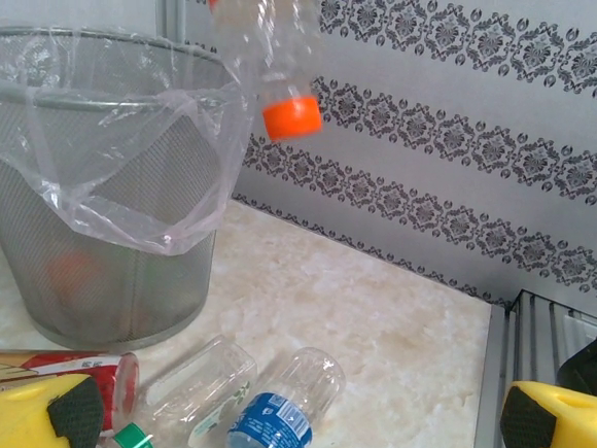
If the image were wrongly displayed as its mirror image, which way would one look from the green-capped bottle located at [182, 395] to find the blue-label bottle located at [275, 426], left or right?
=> left
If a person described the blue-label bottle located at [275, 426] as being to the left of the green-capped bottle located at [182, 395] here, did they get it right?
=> no
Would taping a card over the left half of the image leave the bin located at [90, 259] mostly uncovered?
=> no
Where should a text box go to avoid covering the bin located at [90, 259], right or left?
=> right
